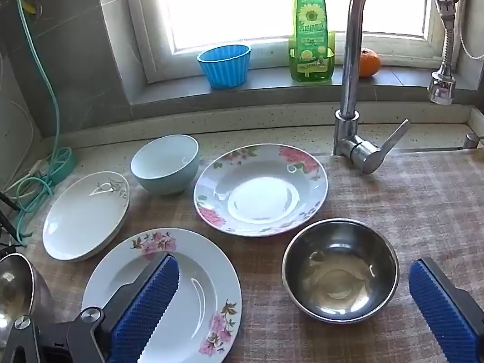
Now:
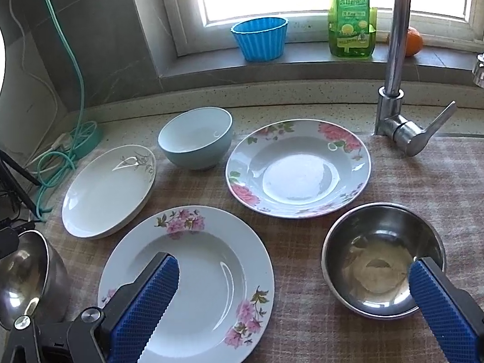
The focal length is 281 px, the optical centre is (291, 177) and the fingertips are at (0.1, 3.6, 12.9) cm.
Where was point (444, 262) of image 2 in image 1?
[399, 270]
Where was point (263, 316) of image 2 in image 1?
[233, 326]
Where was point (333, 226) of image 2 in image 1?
[291, 242]
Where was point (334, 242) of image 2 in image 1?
[293, 257]
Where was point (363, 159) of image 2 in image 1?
[320, 179]
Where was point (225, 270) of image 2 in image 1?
[197, 286]
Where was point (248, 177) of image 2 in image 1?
[214, 201]
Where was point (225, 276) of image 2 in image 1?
[197, 292]
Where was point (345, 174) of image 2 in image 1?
[304, 194]
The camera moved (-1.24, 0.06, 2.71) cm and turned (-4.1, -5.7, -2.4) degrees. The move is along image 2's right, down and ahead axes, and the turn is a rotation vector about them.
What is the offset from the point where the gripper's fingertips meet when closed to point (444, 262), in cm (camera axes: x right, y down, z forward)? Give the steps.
Match in image 1: (399, 270)
Lens distortion: too large to triangulate
Depth: about 21.1 cm
Right of the camera: about 13.3 cm
Down from the camera: about 7.4 cm
From the fingertips = (right, down, depth) - fingertips = (13.3, 7.4, 21.1) - (0.1, 3.6, 12.9) = (13.2, 3.8, 8.2) cm
If I closed now, would that point be between the fingertips? no
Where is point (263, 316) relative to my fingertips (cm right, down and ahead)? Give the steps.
Match in image 1: (233, 326)
Lens distortion: too large to triangulate
Depth: about 22.5 cm
Right of the camera: about -2.4 cm
Down from the camera: about 12.3 cm
From the fingertips = (right, down, depth) - fingertips = (-2.4, 12.3, 22.5) - (0.1, 3.6, 12.9) = (-2.5, 8.7, 9.6) cm
If I closed now, would that point be between the fingertips? no
